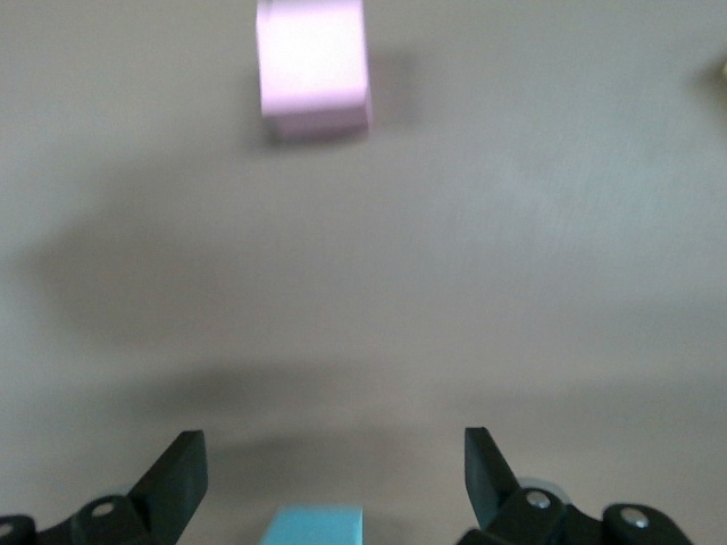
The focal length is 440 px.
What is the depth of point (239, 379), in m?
0.312
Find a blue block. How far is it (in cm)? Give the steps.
Pixel: (324, 525)
Edges: (270, 525), (361, 525)
Size in pixels = 361 − 270 = 91 px
Physical size ≈ 6.2 cm
Distance = focal length × physical size ÷ size in pixels = 440 × 6.2 ÷ 91 = 30.0 cm
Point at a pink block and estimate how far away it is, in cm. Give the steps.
Pixel: (311, 40)
Edges: (260, 70), (365, 64)
Size in pixels = √((365 − 260)² + (70 − 64)²) = 105 px
Physical size ≈ 6.3 cm
Distance = focal length × physical size ÷ size in pixels = 440 × 6.3 ÷ 105 = 26.4 cm
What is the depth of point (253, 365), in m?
0.311
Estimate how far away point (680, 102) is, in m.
0.298
